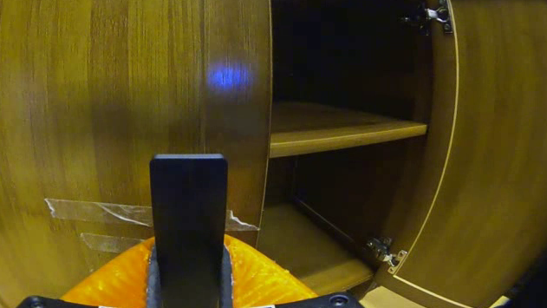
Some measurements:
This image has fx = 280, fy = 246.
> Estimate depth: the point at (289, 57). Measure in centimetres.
52.8 centimetres.
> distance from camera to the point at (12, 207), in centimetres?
13.4 centimetres.
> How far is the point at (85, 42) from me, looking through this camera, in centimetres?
12.2 centimetres.
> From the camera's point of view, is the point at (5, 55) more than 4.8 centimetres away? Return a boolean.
True
